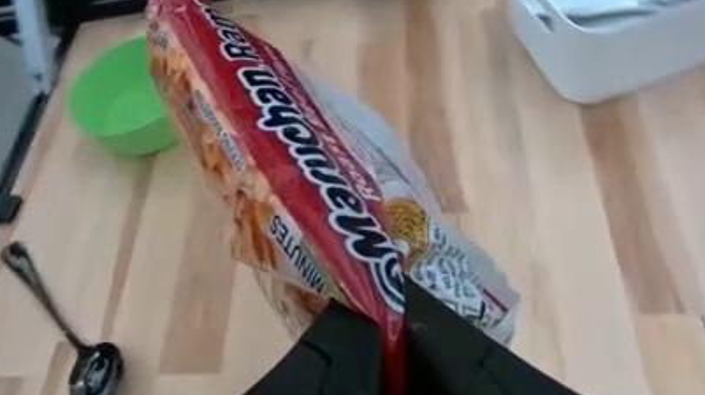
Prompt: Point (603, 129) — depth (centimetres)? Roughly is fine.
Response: 43 cm

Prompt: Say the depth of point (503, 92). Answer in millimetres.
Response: 470 mm

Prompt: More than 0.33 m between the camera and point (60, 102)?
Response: yep

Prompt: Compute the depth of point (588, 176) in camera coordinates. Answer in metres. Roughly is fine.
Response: 0.41 m

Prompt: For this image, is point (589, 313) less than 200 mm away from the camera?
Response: nope

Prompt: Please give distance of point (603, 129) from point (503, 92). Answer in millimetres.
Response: 83 mm

